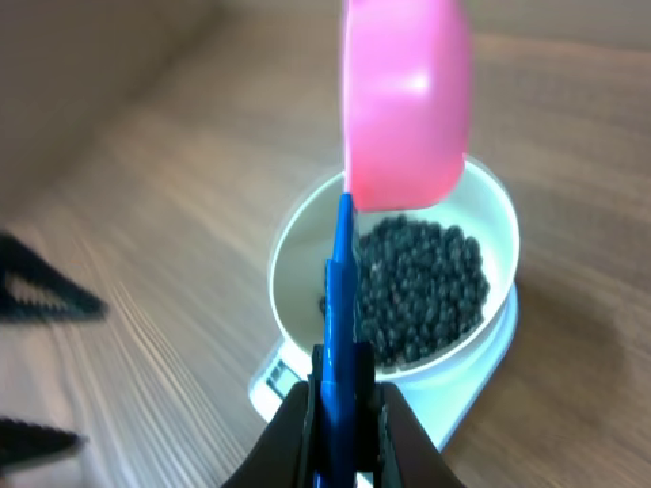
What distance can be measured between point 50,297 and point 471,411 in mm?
294

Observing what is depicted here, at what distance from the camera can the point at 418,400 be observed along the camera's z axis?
302mm

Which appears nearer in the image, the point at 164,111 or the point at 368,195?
the point at 368,195

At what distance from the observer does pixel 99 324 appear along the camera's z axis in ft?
1.776

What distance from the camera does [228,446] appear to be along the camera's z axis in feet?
1.243

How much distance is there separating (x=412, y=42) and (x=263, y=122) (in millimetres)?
519

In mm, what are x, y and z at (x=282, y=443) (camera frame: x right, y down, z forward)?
(-6, 30, 67)

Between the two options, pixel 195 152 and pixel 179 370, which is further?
pixel 195 152

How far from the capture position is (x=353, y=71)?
11.6cm

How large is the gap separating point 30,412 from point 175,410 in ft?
0.711

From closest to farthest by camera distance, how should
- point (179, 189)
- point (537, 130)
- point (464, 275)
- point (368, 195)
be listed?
1. point (368, 195)
2. point (464, 275)
3. point (537, 130)
4. point (179, 189)

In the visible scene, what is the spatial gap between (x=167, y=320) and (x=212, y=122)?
322mm

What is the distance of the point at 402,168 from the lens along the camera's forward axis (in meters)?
0.124

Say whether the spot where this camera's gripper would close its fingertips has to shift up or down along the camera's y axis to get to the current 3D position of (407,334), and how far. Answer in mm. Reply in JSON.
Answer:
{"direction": "down", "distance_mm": 27}

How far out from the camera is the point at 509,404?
0.973 ft

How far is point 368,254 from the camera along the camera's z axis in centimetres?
33.9

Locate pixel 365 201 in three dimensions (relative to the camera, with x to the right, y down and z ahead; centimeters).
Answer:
(1.2, -1.3, 13.2)

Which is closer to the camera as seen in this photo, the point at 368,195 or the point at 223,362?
the point at 368,195

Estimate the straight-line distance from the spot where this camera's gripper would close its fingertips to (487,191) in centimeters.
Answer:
22.1

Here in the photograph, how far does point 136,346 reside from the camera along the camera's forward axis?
49.5cm

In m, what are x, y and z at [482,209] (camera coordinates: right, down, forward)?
(0.108, -0.024, 0.298)

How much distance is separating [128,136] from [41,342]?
371mm

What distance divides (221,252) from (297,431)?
0.454 meters

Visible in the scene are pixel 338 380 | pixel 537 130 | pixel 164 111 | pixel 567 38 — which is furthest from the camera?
pixel 164 111

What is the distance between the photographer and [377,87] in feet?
0.379

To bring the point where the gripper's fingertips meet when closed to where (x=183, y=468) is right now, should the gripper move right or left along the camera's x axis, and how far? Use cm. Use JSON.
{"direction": "left", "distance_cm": 12.8}

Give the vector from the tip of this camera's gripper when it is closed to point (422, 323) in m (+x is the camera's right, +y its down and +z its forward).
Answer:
(0.062, 0.020, 0.204)
